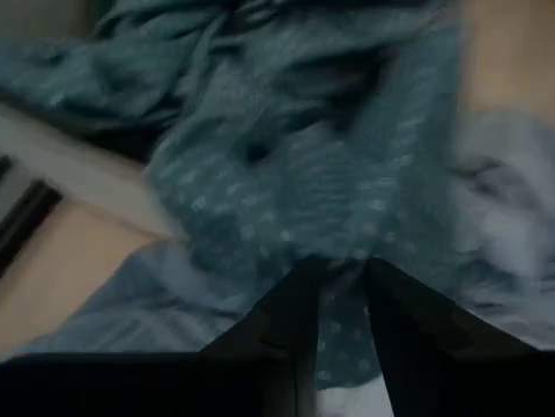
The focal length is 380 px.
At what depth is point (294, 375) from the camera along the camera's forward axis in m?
0.058

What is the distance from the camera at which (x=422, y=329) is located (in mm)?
65

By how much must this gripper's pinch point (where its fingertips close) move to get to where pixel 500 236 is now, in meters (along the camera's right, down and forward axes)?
(0.113, -0.003, 0.103)

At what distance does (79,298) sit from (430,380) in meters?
0.337

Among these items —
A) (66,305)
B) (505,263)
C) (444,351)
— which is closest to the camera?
(444,351)

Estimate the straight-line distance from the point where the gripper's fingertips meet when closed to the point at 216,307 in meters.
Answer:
0.164

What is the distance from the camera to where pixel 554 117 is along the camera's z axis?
33.8cm

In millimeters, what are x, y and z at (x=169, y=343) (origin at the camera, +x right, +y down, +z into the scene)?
(-67, 85, 240)

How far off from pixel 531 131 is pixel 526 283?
112 mm

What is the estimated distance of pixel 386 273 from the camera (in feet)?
0.302

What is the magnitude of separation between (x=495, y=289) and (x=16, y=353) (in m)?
0.310

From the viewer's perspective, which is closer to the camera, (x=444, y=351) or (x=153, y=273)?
(x=444, y=351)

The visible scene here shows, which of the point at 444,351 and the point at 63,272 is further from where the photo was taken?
the point at 63,272

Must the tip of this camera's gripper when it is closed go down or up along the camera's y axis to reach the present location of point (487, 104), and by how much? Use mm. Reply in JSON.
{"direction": "up", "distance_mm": 123}

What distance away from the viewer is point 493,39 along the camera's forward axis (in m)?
0.383

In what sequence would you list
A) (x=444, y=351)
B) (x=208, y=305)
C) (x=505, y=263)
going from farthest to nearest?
(x=208, y=305) → (x=505, y=263) → (x=444, y=351)

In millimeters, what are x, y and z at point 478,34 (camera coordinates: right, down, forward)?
(219, -190, 389)

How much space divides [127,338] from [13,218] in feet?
0.655

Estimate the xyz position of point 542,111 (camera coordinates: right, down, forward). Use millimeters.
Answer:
(259, -95, 342)

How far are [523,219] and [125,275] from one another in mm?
297

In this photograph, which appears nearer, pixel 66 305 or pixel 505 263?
pixel 505 263

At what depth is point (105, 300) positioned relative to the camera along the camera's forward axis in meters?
0.299

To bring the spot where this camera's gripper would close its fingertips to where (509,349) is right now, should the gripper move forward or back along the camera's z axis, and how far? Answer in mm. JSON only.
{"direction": "back", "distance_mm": 52}

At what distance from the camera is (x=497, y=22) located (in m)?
0.392

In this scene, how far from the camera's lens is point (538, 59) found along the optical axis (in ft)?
1.202

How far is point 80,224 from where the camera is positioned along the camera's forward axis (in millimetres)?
361
